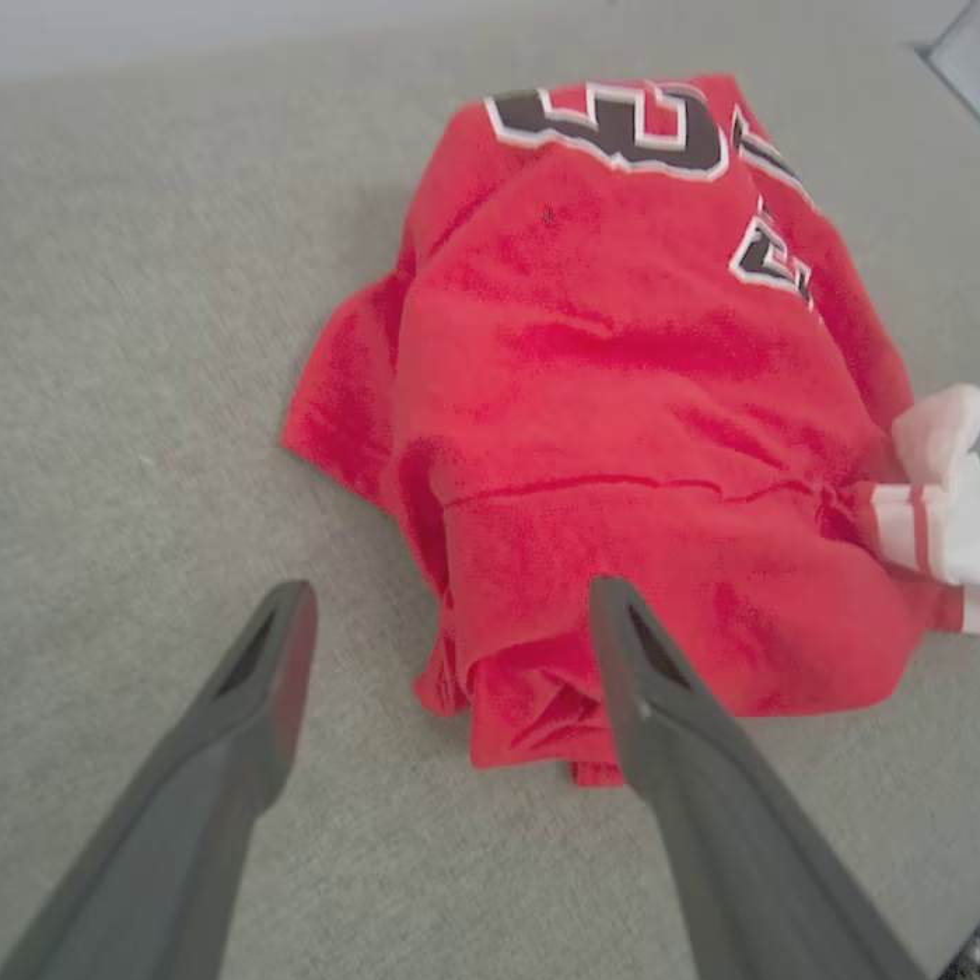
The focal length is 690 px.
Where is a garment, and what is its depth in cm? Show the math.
Position in the image: (606, 394)
Edges: (468, 107), (789, 712)
Apparent size = √((789 - 468)² + (712 - 107)²) = 685 px
True size ≈ 21.5 cm
Depth = focal length × true size / apparent size = 690 × 21.5 / 685 = 21.7 cm
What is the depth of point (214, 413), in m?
0.228
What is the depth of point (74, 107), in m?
0.281
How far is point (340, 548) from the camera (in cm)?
22.3
